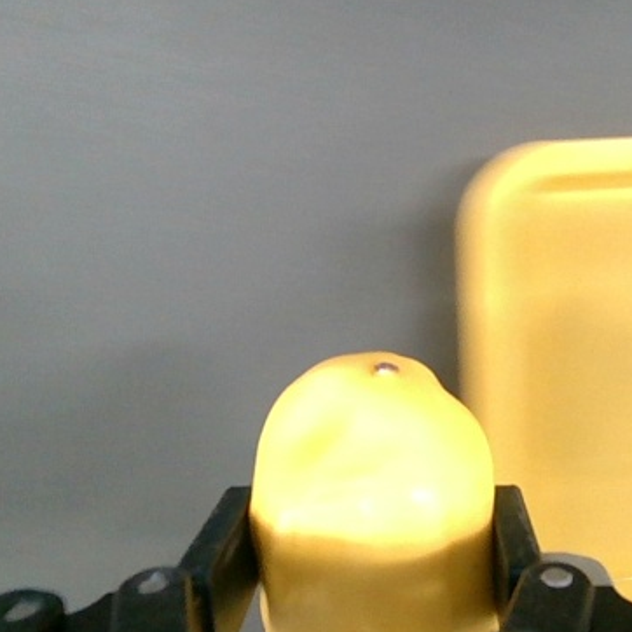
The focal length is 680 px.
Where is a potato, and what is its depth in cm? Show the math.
Position in the image: (370, 524)
Edges: (252, 533), (491, 526)
Span in pixels = sqrt((491 - 252)^2 + (533 - 526)^2) = 239 px
True span: about 5.0 cm
Depth = focal length * true span / span in pixels = 680 * 5.0 / 239 = 14.2 cm
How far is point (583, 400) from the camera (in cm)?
33.8
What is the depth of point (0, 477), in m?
0.316
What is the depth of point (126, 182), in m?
0.289
